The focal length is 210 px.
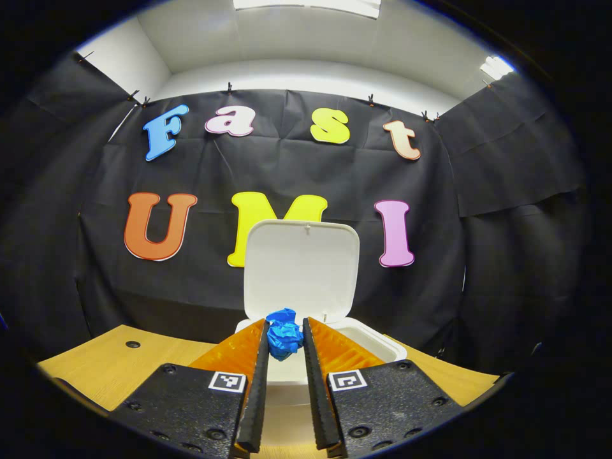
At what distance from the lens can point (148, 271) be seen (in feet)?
1.73

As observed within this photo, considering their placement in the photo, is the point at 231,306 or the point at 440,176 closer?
the point at 231,306

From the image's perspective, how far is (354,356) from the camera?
0.09 meters

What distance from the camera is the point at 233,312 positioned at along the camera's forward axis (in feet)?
1.91

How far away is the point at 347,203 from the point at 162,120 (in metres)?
0.93

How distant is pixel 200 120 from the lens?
670 mm

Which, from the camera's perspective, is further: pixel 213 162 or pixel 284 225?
pixel 213 162

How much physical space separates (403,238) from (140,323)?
1.07 metres

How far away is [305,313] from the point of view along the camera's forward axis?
0.31m

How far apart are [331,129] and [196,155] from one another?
0.57m

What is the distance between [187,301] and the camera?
0.55 m

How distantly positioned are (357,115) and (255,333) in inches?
41.64

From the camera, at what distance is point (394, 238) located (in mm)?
725

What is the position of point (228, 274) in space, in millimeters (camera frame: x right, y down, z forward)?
(-247, 164, 606)

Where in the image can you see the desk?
(105, 370)

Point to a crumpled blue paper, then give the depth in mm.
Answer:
(284, 333), 118 mm

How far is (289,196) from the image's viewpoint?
0.70m

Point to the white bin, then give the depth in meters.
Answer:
(373,342), 0.231 meters

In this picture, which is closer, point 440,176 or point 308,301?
point 308,301

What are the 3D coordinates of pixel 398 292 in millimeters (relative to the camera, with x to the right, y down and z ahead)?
(377, 280, 722)
